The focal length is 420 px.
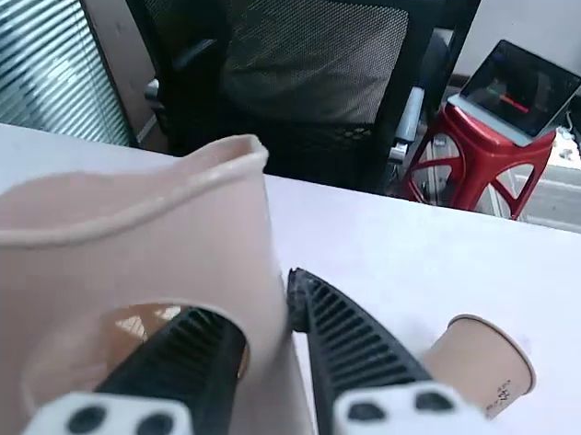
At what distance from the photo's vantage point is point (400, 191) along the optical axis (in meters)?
1.263

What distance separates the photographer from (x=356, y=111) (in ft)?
2.240

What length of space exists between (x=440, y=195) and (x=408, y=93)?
0.654 metres

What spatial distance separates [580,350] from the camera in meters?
0.365

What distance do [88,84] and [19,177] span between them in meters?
0.509

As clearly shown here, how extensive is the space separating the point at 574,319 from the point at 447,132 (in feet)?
2.518

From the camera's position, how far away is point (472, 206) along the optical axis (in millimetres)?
1119

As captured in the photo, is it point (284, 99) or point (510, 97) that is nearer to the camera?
point (284, 99)

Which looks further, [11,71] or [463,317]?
[11,71]

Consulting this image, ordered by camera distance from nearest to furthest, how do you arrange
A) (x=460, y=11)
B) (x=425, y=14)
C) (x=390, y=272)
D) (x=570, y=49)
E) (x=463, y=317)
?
(x=463, y=317) < (x=390, y=272) < (x=425, y=14) < (x=460, y=11) < (x=570, y=49)

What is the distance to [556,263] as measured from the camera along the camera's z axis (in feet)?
1.381

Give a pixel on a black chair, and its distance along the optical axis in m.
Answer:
[309, 69], 0.648 m

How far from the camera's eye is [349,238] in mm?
432

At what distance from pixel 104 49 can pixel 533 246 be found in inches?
35.57

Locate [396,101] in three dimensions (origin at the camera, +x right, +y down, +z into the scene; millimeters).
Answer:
(165, -181, 653)

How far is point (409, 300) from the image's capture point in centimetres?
39.0

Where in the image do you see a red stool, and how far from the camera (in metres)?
(476, 143), 0.995 metres

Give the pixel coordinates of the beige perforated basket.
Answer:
(134, 234)

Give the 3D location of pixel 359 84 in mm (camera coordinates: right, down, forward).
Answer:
(107, -207, 646)

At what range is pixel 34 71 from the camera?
2.523ft

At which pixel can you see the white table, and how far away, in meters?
(393,245), 0.428 meters
